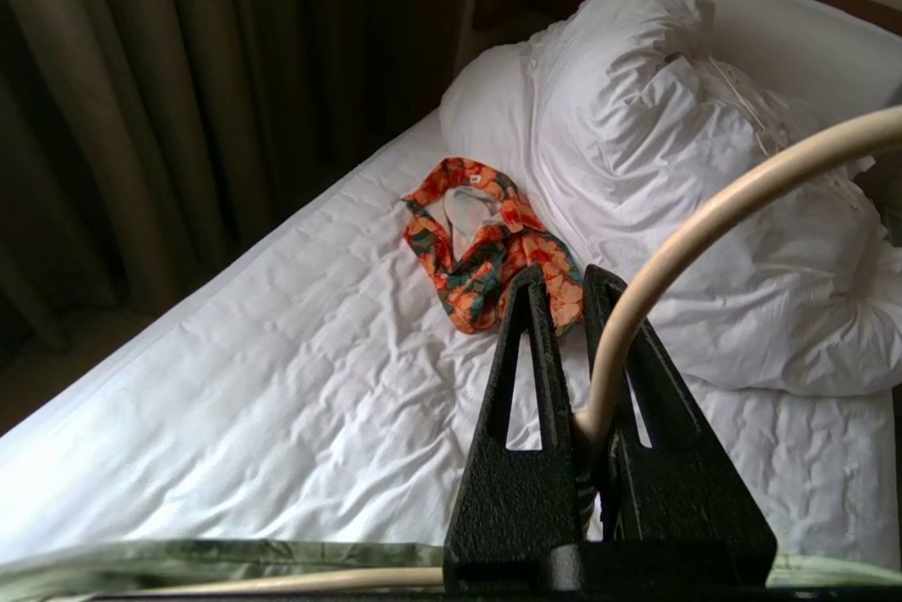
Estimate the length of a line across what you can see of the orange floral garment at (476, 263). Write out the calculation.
True span ≈ 22.1 cm
Edges: (435, 288), (541, 224)
Apparent span = √((541 - 435)² + (288 - 224)²) = 124 px
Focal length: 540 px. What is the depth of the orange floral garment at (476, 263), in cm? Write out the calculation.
Depth = focal length · true span / apparent span = 540 · 22.1 / 124 = 96.2 cm
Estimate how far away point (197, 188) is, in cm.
147.3
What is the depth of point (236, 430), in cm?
72.5
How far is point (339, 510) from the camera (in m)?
0.686
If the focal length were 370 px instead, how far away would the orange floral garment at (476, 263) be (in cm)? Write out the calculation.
Depth = focal length · true span / apparent span = 370 · 22.1 / 124 = 65.9 cm
